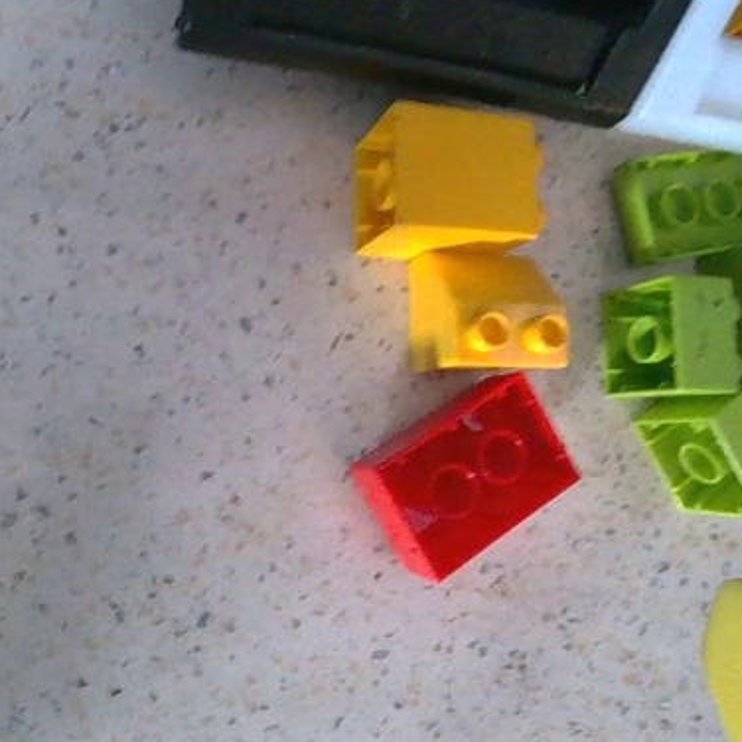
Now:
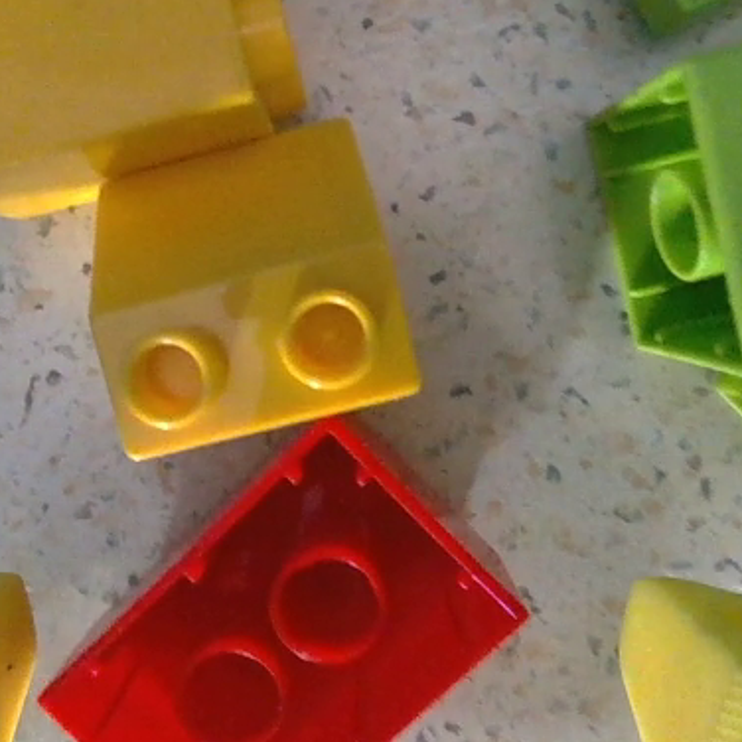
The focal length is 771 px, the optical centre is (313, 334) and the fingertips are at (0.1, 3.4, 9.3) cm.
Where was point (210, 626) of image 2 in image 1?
[449, 455]
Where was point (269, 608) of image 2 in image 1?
[478, 453]
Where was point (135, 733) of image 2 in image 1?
[408, 498]
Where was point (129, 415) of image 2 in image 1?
[467, 340]
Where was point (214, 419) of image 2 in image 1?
[498, 353]
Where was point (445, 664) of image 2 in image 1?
[538, 496]
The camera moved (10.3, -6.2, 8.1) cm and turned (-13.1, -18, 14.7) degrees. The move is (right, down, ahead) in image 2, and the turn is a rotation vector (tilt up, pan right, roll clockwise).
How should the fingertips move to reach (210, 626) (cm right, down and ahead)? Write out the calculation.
Match in image 1: (449, 455)
Lens distortion: small
Without the rotation = (449, 455) rotated by (13.1, 18, -14.7) degrees = (727, 205)
Disparity in x = 727 - 210 = 517 px
Pixels from centre = 727 - 313 = 414 px
Depth = (focal length * move right - pixels from centre * move ahead) / disparity = (771 * 10.3 - 414 * 8.1) / 517 = (7941.3 - 3353.4) / 517 = 4587.9 / 517 = 8.9 cm
Right of the camera = (x - centre x) * depth / focal length = (210 - 313) * 8.9 / 771 = -1.2 cm
Down from the camera = (y - centre y) * depth / focal length = (626 - 334) * 8.9 / 771 = 3.4 cm
From the fingertips = (right, down, depth) - fingertips = (-1.2, 3.4, 8.9) - (0.1, 3.4, 9.3) = (-1.3, 0.0, -0.4) cm
Would the fingertips close on that exact spot? yes
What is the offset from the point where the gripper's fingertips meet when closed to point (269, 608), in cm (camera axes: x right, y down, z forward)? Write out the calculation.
Match in image 1: (478, 453)
Lens distortion: small
Without the rotation = (478, 453) rotated by (13.1, 18, -14.7) degrees = (762, 194)
Disparity in x = 762 - 269 = 493 px
Pixels from centre = 762 - 313 = 449 px
Depth = (focal length * move right - pixels from centre * move ahead) / disparity = (771 * 10.3 - 449 * 8.1) / 493 = (7941.3 - 3636.9) / 493 = 4304.4 / 493 = 8.7 cm
Right of the camera = (x - centre x) * depth / focal length = (269 - 313) * 8.7 / 771 = -0.5 cm
Down from the camera = (y - centre y) * depth / focal length = (608 - 334) * 8.7 / 771 = 3.1 cm
From the fingertips = (right, down, depth) - fingertips = (-0.5, 3.1, 8.7) - (0.1, 3.4, 9.3) = (-0.6, -0.3, -0.6) cm
Would the fingertips close on that exact spot? yes
